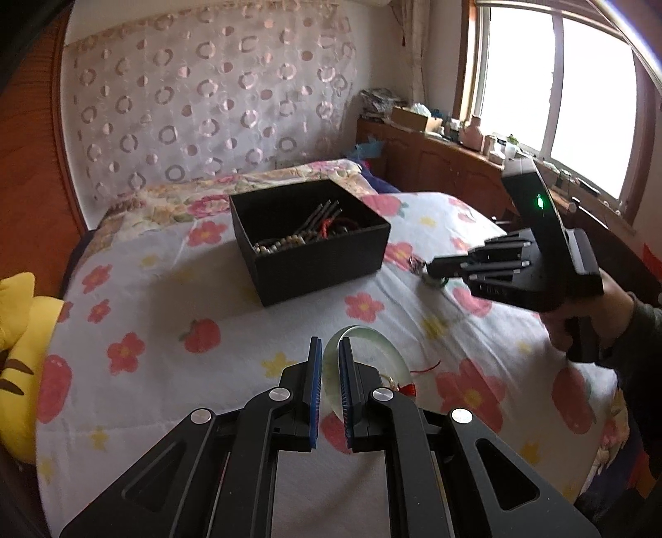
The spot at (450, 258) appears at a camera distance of 0.24 metres.
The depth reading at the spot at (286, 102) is 1.61 metres.
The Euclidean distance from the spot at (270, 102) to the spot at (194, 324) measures 2.00 metres.
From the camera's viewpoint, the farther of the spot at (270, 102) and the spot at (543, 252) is the spot at (270, 102).
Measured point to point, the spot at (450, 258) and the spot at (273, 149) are 2.01 metres apart.
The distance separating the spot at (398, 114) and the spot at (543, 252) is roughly 1.92 metres.
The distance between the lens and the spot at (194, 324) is 0.20 metres.
